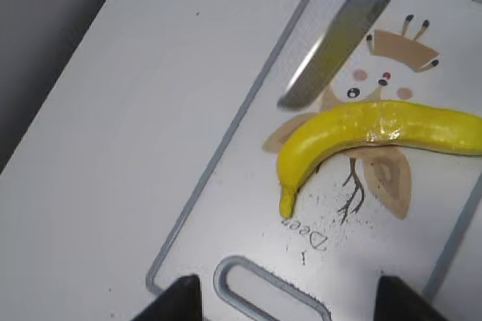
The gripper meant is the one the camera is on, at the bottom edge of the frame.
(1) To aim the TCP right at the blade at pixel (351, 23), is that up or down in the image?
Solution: Up.
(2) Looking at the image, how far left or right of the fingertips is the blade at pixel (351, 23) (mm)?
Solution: Right by 62 mm.
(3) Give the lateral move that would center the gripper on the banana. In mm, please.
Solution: Right by 75 mm.
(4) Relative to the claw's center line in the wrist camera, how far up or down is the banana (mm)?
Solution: Up by 7 mm.
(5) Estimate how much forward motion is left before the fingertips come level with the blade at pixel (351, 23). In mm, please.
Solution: 325 mm.
